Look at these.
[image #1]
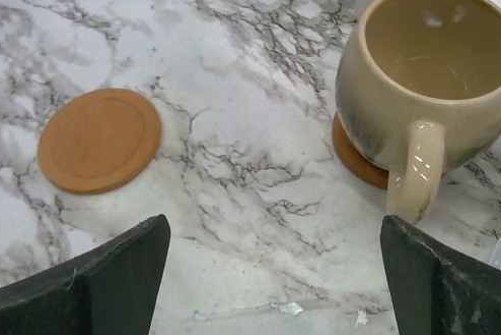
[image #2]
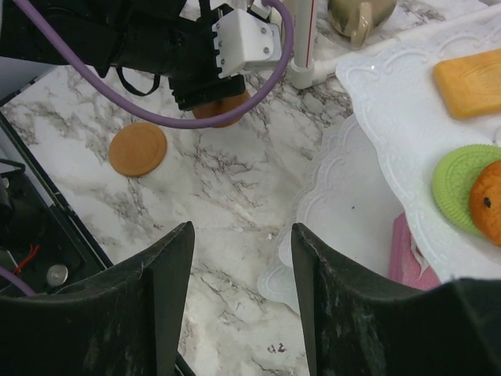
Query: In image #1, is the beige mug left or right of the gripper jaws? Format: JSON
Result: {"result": "right"}
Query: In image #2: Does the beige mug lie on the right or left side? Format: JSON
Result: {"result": "right"}
